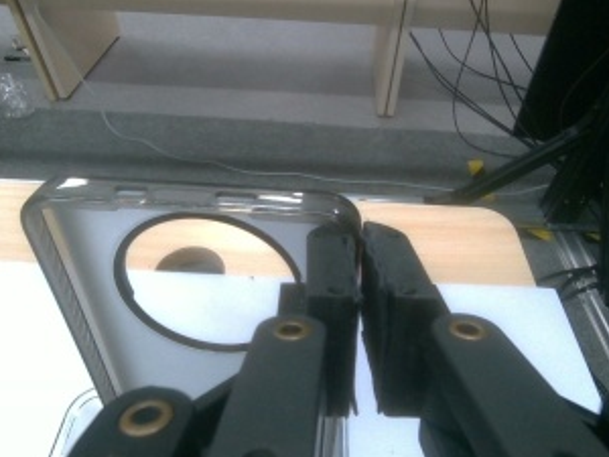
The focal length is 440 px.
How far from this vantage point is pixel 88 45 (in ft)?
5.569

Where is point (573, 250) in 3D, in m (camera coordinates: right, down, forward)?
(0.713, 0.059, 1.151)

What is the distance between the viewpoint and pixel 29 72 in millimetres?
1729

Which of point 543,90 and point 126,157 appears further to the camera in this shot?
point 126,157

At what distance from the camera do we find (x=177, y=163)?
140.4 cm

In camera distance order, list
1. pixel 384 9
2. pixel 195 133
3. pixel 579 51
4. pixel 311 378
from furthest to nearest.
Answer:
pixel 195 133 → pixel 384 9 → pixel 579 51 → pixel 311 378

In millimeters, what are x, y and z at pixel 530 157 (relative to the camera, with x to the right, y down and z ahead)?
(584, -183, 1123)

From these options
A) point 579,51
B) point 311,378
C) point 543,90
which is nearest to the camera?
point 311,378

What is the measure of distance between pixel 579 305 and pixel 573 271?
9.0 centimetres

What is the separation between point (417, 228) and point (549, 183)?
111.7 cm

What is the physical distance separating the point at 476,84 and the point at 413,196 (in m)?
0.752

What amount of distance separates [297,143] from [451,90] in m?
0.703

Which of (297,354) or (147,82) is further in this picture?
(147,82)

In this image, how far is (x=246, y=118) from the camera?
5.100ft

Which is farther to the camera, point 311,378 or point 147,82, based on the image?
point 147,82

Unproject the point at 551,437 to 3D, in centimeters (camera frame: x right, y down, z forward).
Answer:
(2.8, 2.3, 4.9)

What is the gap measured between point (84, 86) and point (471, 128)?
144.2 centimetres

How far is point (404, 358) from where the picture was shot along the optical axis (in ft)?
0.251

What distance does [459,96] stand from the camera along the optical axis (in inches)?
66.65

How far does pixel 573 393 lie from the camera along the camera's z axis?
0.243m

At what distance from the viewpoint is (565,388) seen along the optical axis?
0.245 meters

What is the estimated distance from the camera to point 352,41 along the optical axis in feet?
6.633

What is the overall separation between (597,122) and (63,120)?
160.1cm
